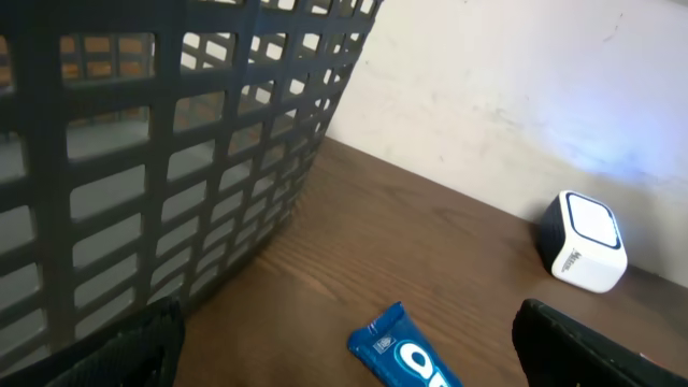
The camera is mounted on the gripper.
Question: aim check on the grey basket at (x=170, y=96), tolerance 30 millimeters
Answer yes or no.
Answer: No.

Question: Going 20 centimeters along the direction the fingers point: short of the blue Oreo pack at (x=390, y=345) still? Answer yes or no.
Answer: No.

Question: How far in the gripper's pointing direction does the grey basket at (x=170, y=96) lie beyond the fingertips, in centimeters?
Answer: ~4.8 centimeters.

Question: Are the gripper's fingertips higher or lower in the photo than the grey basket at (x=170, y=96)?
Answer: Lower.

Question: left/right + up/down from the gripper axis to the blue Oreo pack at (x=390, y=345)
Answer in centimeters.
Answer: 3.5 centimeters to the right, 15.4 centimeters down.

